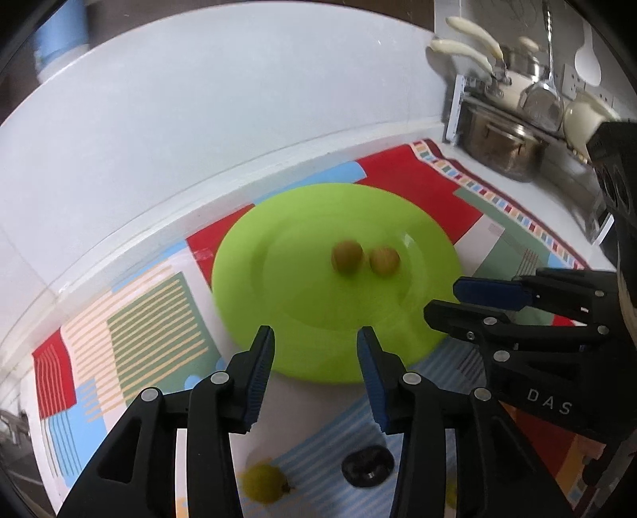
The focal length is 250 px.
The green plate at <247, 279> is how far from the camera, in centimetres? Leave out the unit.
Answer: 19.9
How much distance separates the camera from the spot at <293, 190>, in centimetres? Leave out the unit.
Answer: 26.6
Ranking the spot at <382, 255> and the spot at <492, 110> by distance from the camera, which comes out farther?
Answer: spot at <492, 110>
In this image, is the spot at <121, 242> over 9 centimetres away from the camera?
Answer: yes
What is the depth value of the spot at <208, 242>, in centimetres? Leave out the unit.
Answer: 23.4
